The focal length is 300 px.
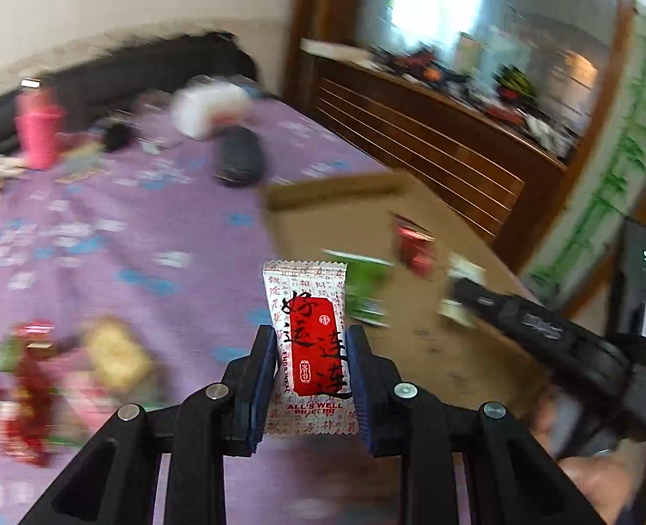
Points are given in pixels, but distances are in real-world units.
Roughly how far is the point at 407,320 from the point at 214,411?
0.214 m

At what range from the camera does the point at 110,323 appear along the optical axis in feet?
0.632

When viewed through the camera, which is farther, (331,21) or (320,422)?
(331,21)

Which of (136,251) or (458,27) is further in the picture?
(458,27)

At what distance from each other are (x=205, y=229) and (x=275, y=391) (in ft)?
0.792

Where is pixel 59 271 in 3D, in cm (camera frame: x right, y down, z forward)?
(-26.7, 1.2, 21.6)

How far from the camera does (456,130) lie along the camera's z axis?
804 millimetres

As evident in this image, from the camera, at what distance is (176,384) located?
0.184 meters

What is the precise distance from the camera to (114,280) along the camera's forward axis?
0.751 ft

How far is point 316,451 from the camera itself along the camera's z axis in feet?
0.560

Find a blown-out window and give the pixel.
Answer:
(439, 2)

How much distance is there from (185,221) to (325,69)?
4.021 ft

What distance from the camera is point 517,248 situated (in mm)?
818

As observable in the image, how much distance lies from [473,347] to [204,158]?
432mm

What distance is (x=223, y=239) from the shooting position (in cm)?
29.6

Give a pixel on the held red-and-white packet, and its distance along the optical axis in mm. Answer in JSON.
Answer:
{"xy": [311, 347], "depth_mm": 113}

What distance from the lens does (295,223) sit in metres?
0.327

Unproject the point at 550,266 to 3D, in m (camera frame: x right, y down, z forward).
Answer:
(0.813, 0.018, 0.841)
